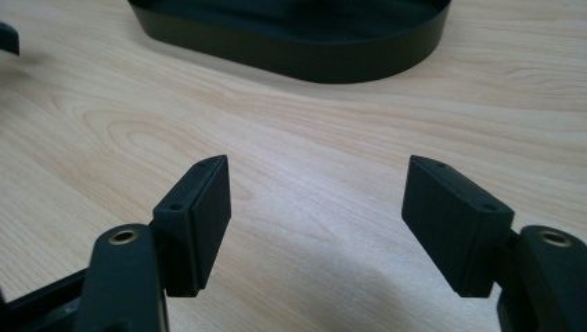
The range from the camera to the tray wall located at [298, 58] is 197 millimeters.
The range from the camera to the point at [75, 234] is 153 millimeters.
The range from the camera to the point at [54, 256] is 146 millimeters.
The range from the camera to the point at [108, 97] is 227 millimeters.
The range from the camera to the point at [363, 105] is 186 millimeters.
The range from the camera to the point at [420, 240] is 93 millimeters.
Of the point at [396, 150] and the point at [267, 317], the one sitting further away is the point at [396, 150].
